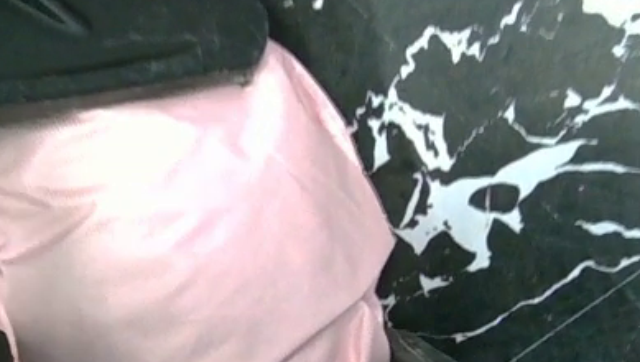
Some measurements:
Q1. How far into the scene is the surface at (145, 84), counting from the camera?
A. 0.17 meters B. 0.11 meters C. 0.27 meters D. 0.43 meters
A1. B

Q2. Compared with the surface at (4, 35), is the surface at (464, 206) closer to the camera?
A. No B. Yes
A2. A

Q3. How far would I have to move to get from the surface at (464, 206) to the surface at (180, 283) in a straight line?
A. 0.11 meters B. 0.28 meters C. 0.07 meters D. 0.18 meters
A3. C

